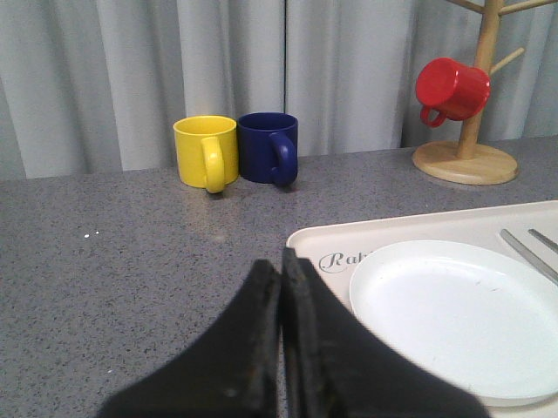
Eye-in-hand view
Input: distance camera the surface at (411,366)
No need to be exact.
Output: 68 mm.
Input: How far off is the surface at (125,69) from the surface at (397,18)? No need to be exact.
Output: 393 mm.
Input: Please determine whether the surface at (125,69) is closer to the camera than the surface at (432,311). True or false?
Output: False.
